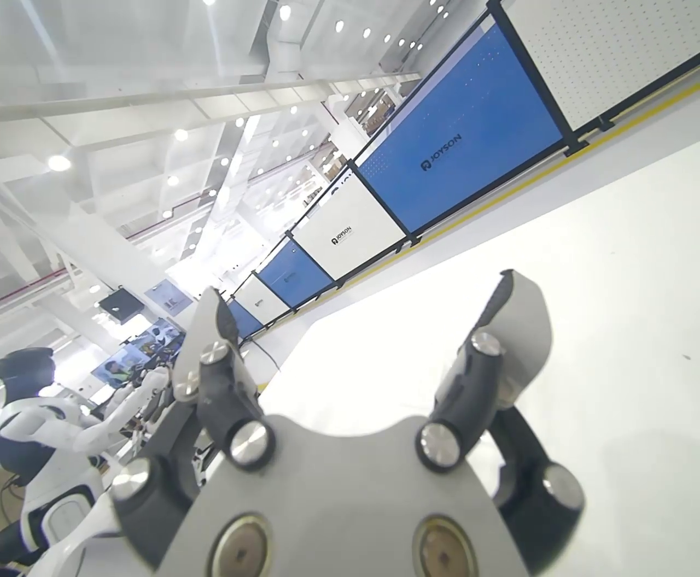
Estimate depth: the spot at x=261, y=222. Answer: 5.842 m.
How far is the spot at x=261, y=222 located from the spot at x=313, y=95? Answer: 3.237 m.
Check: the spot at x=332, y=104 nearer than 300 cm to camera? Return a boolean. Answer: False
